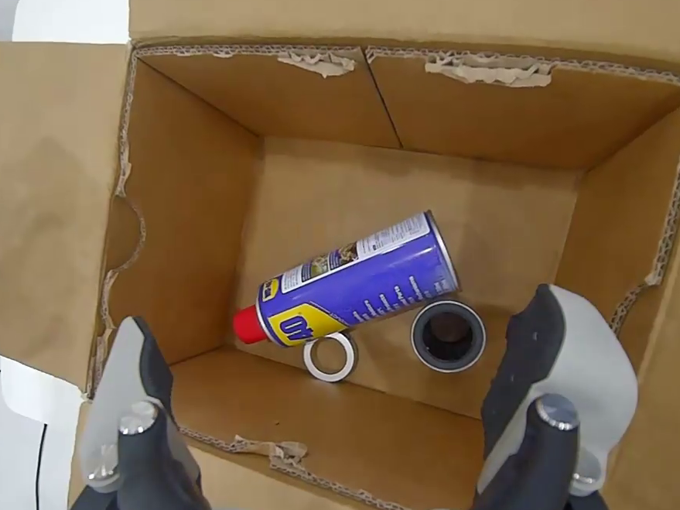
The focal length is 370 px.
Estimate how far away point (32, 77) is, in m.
0.230
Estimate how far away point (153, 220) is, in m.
0.269
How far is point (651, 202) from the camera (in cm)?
16.4
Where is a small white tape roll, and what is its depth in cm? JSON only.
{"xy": [343, 340], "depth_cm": 34.1}
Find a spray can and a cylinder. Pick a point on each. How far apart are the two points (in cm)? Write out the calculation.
Spray can: pixel (395, 268), depth ≈ 26.9 cm
Cylinder: pixel (446, 331), depth ≈ 28.0 cm
Offset across the image ≈ 6.2 cm
Depth offset = 28.0 - 26.9 = 1.1 cm
Total distance = √(offset across the image² + depth offset²) = √(6.2² + 1.1²) = 6.3 cm
